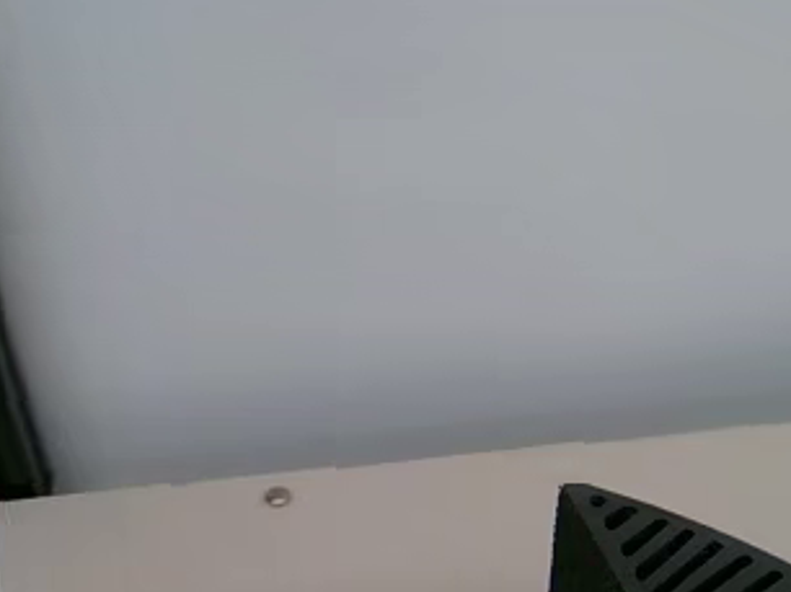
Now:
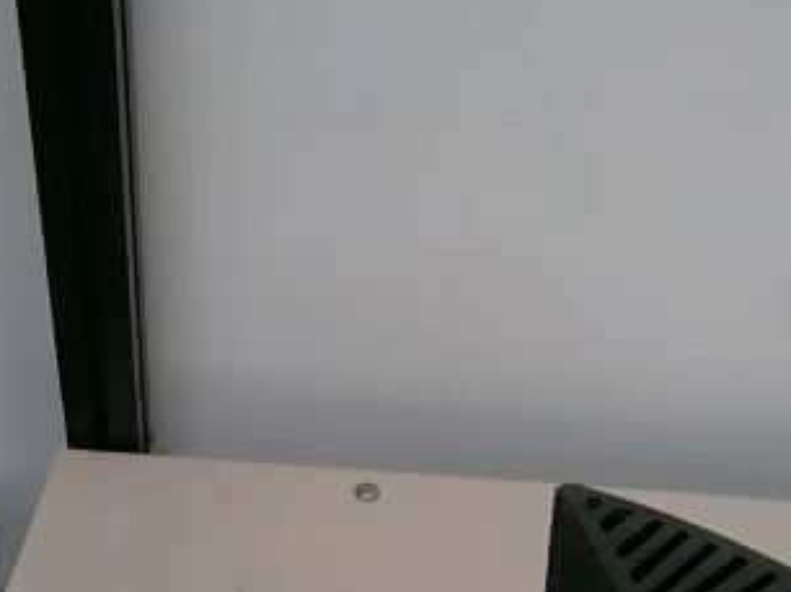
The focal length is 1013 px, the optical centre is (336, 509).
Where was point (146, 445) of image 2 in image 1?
[44, 485]
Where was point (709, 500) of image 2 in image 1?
[629, 444]
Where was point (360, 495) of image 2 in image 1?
[271, 501]
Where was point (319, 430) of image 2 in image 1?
[224, 438]
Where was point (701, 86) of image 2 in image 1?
[545, 26]
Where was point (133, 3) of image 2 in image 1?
out of view
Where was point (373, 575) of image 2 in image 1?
[294, 585]
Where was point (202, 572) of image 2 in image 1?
out of view
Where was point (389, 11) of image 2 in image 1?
[203, 0]
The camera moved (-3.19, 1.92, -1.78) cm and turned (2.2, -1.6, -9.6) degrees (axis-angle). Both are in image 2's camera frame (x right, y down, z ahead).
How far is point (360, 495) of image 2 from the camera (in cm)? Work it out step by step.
In image 1: (271, 501)
Lens distortion: small
With the camera's turn undone = (271, 501) rotated by (-2.2, 1.6, 9.6) degrees = (298, 531)
Disparity in x = 298 − 360 = -62 px
Pixels from centre = 298 − 336 = -38 px
Depth = (focal length × move right − pixels from centre × move ahead) / disparity = (1013 × (-3.19) − (-38) × (-1.78)) / (-62) = (-3231.47 − 67.64) / (-62) = -3299.11 / (-62) = 53.2 cm
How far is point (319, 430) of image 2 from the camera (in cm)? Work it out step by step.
In image 1: (224, 438)
Lens distortion: small
With the camera's turn undone = (224, 438) rotated by (-2.2, 1.6, 9.6) degrees = (263, 462)
Disparity in x = 263 − 319 = -56 px
Pixels from centre = 263 − 336 = -73 px
Depth = (focal length × move right − pixels from centre × move ahead) / disparity = (1013 × (-3.19) − (-73) × (-1.78)) / (-56) = (-3231.47 − 129.94) / (-56) = -3361.41 / (-56) = 60.0 cm
